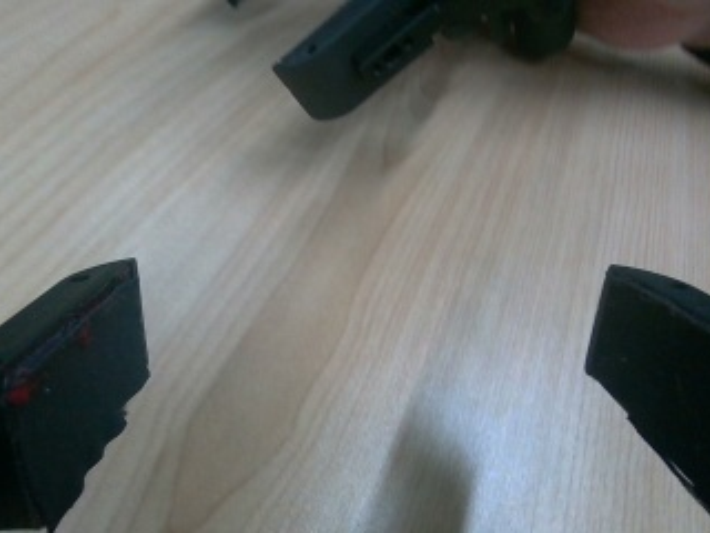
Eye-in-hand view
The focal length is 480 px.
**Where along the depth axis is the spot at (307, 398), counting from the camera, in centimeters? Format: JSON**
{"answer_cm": 12.2}

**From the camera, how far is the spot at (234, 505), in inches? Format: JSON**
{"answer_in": 4.1}

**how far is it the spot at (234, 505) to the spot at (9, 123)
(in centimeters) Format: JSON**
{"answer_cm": 13.9}

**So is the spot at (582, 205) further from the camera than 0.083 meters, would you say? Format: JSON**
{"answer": true}

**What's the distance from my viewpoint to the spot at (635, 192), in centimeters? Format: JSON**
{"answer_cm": 19.3}

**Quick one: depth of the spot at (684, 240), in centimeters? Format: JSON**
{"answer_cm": 18.3}

